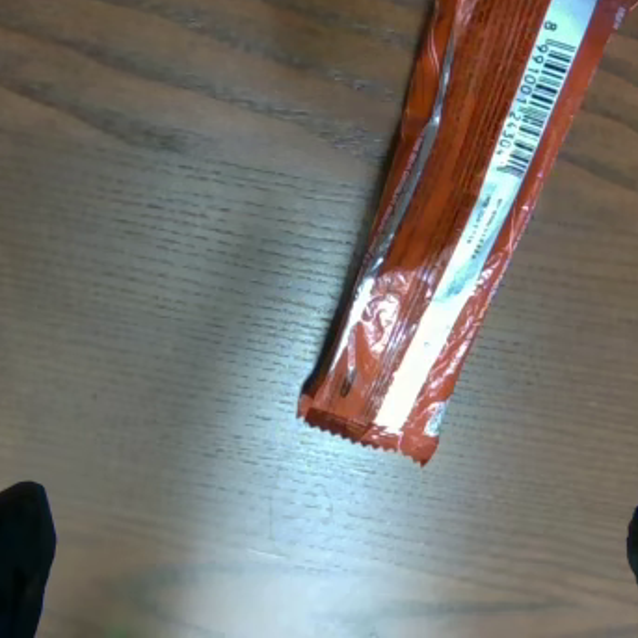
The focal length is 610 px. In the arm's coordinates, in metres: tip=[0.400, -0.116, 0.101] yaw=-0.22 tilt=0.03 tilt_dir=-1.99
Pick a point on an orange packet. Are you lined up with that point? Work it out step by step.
Orange packet: pixel (527, 21)
Spot straight below the gripper: (339, 246)
Offset right in the image ≈ 0.041 m
Offset up in the image ≈ 0.068 m
Image right, in the arm's axes = (cos(yaw), sin(yaw)) = (cos(-0.22), sin(-0.22)) = (0.976, -0.218)
Image up, in the arm's axes = (-sin(yaw), cos(yaw)) = (0.218, 0.976)
Move = offset right × image right + offset up × image up = 0.041 × (0.976, -0.218) + 0.068 × (0.218, 0.976) = (0.055, 0.057) m
Target = tip + move = (0.400, -0.116) + (0.055, 0.057) = (0.455, -0.059) m
Distance to move = √(0.055² + 0.057²) = 0.079 m
Lined up (within 0.02 m)? 0.079 ≥ 0.02, so no
